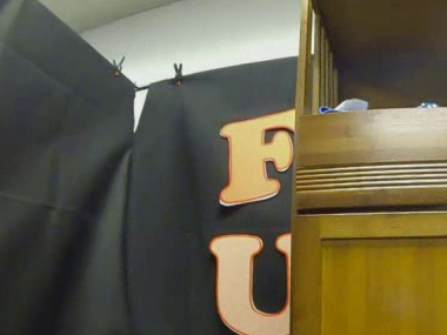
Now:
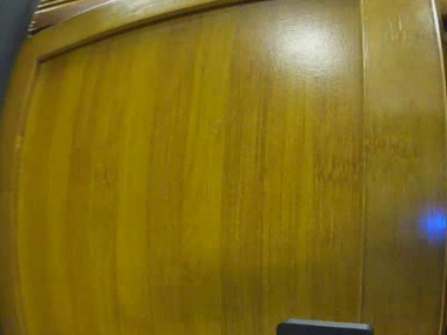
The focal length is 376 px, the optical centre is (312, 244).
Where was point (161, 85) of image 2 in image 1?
[435, 269]
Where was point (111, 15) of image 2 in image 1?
[401, 228]
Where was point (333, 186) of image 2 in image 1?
out of view
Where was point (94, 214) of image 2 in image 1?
[407, 322]
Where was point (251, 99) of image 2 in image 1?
out of view
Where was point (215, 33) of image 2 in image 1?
out of view
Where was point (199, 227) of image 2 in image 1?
out of view
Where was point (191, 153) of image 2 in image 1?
out of view
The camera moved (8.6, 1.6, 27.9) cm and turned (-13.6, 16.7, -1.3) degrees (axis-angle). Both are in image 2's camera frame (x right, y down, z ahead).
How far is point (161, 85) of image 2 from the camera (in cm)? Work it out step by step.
Match in image 1: (435, 269)
Lens distortion: too large to triangulate
Depth by eye ≈ 14.8 cm
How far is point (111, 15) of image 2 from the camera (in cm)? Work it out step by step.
Match in image 1: (401, 228)
Lens distortion: too large to triangulate
Depth by eye ≈ 14.2 cm
